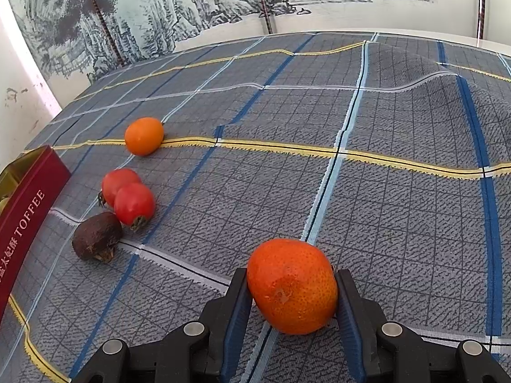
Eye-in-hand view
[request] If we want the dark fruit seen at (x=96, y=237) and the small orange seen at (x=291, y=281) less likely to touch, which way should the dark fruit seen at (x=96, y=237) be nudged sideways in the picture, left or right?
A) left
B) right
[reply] A) left
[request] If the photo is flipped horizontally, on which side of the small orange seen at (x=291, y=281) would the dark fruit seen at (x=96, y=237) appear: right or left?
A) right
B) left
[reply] A) right
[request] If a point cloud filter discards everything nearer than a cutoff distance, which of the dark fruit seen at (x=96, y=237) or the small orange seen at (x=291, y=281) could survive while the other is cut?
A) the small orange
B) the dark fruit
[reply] B) the dark fruit
